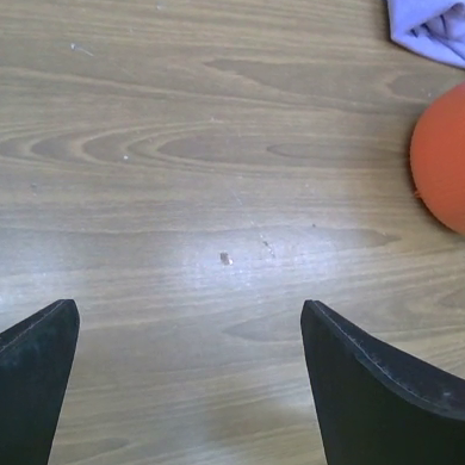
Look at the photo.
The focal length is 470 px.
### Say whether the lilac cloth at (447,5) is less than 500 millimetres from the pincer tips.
Yep

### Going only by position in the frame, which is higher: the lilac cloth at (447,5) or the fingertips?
The lilac cloth at (447,5)

